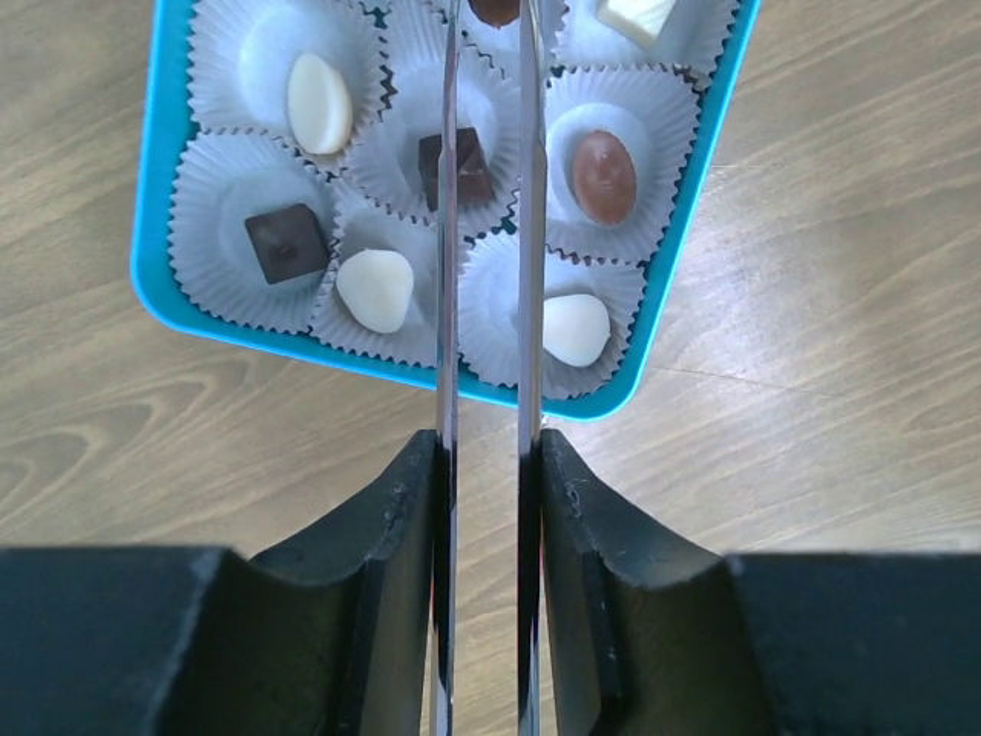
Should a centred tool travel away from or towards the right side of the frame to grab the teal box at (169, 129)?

away from

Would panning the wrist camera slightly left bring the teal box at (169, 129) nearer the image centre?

yes

